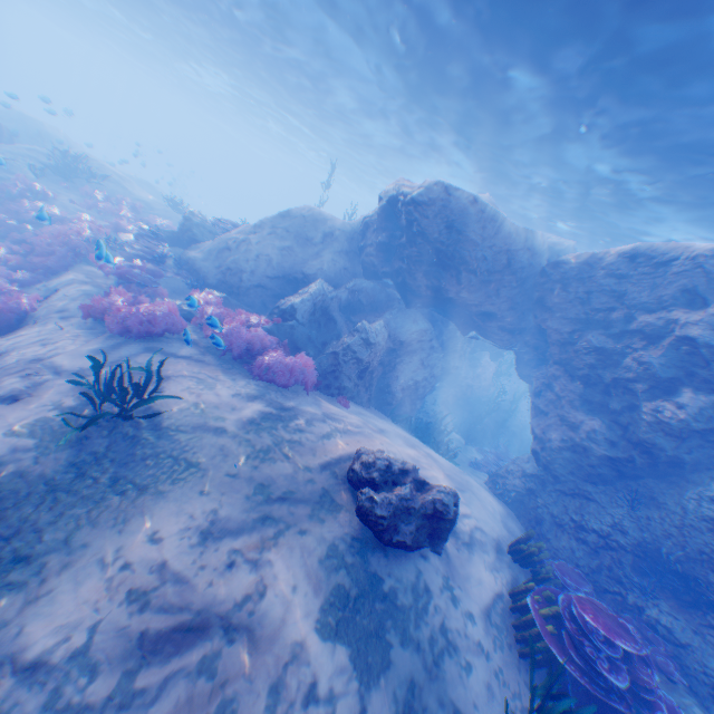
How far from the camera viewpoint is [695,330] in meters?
7.99

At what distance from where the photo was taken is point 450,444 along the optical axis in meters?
16.0

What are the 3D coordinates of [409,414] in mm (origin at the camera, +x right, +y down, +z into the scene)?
(2109, 2287, 14211)

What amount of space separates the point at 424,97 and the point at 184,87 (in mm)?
44369

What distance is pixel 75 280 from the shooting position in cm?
1038

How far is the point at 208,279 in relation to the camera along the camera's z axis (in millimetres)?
12602

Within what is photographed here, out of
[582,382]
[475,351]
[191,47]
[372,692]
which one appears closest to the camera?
[372,692]

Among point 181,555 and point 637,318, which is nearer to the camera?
point 181,555

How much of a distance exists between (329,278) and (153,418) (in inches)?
312

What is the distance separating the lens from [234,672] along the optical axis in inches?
147

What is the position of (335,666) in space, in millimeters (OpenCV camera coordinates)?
(-250, 3553, 4098)

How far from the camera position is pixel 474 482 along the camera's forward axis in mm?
10047

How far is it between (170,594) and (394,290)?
1154 cm

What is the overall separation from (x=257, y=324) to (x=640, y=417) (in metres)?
9.90

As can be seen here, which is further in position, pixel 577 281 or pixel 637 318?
pixel 577 281

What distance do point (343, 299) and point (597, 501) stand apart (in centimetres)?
915

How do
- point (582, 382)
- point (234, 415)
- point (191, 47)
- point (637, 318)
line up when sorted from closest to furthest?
point (234, 415), point (637, 318), point (582, 382), point (191, 47)

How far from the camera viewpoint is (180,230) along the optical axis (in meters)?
14.5

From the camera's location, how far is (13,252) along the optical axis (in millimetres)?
11688

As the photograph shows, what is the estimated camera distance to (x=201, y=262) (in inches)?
508

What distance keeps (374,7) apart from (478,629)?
55.8ft

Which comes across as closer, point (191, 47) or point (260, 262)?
point (260, 262)

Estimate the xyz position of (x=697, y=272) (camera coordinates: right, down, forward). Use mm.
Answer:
(8115, -2005, 8500)
